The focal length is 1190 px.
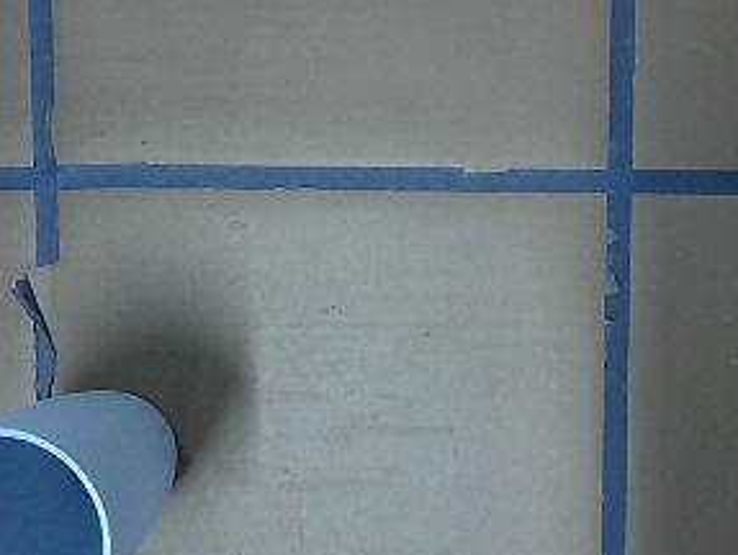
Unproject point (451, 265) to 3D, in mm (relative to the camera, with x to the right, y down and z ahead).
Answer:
(34, -5, 488)

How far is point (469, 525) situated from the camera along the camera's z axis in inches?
19.81

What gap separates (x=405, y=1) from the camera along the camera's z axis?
0.47m

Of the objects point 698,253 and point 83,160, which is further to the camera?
point 83,160

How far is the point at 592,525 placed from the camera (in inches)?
19.46

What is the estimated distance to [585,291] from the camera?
0.48 m

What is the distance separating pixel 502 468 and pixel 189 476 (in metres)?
0.13

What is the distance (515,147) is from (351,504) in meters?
0.16

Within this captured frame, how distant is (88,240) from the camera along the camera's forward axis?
0.51m

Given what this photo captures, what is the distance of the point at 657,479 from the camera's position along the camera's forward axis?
0.49 metres

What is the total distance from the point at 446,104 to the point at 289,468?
0.17m

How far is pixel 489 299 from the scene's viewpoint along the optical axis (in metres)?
0.49

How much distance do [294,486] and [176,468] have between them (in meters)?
0.05

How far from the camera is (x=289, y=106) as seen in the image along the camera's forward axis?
0.49 meters

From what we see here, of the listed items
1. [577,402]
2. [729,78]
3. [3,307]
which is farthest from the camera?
[3,307]

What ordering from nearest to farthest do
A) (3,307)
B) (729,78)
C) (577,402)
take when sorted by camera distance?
(729,78)
(577,402)
(3,307)

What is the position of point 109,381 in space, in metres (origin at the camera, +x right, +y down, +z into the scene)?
(-0.108, 0.043, 0.522)

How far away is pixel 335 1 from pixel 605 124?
0.12m

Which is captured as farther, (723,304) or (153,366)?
(153,366)

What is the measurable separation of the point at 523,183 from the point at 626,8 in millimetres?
81

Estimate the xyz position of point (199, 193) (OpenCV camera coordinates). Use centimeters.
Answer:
(-7.0, -3.5, 50.2)

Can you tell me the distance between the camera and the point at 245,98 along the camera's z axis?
0.49 m

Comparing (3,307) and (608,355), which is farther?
(3,307)
